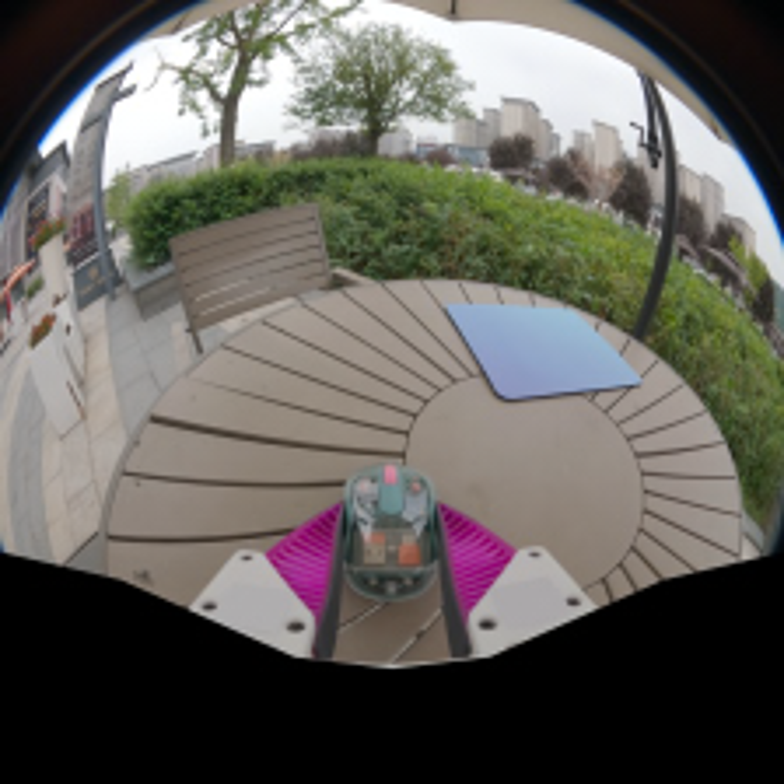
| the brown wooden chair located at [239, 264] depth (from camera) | 0.752 metres. |
